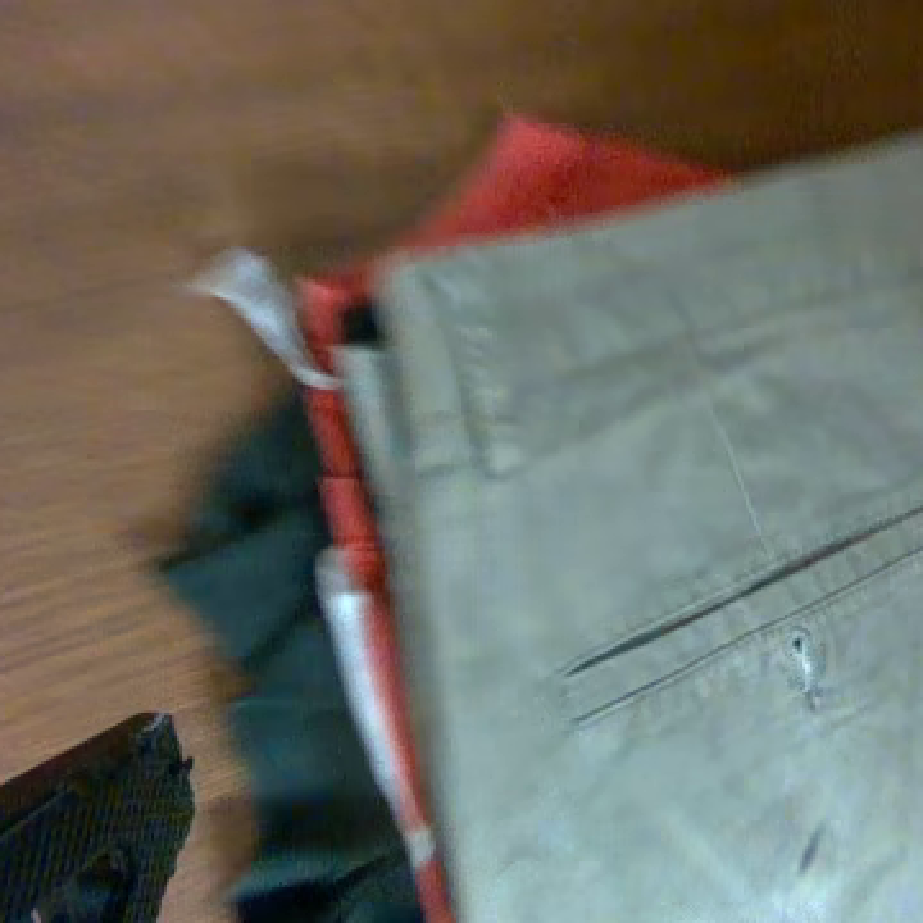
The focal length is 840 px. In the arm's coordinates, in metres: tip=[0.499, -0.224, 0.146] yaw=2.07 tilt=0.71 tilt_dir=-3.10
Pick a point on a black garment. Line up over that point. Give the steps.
Black garment: pixel (326, 875)
Where the gripper would land: (407, 693)
Gap right in the picture ≈ -0.013 m
Gap up in the picture ≈ -0.047 m
Picture right, in the arm's axes = (cos(yaw), sin(yaw)) = (cos(2.07), sin(2.07)) = (-0.479, 0.878)
Picture up, in the arm's axes = (-sin(yaw), cos(yaw)) = (-0.878, -0.479)
Move = gap right * picture right + gap up * picture up = -0.013 * (-0.479, 0.878) + (-0.047) * (-0.878, -0.479) = (0.047, 0.011) m
Goal = tip + move = (0.499, -0.224) + (0.047, 0.011) = (0.546, -0.213) m
Length of the move = sqrt(0.047^2 + 0.011^2) = 0.048 m
Lined up before moving (within 0.02 m)? 0.048 >= 0.02, so no
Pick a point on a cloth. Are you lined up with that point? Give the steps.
Cloth: pixel (780, 529)
Where the gripper would land: (407, 693)
Gap right in the picture ≈ 0.102 m
Gap up in the picture ≈ 0.042 m
Picture right, in the arm's axes = (cos(yaw), sin(yaw)) = (cos(2.07), sin(2.07)) = (-0.479, 0.878)
Picture up, in the arm's axes = (-sin(yaw), cos(yaw)) = (-0.878, -0.479)
Move = gap right * picture right + gap up * picture up = 0.102 * (-0.479, 0.878) + 0.042 * (-0.878, -0.479) = (-0.086, 0.069) m
Goal = tip + move = (0.499, -0.224) + (-0.086, 0.069) = (0.413, -0.155) m
Length of the move = sqrt((-0.086)^2 + 0.069^2) = 0.110 m
Lined up (within 0.02 m)? 0.110 >= 0.02, so no
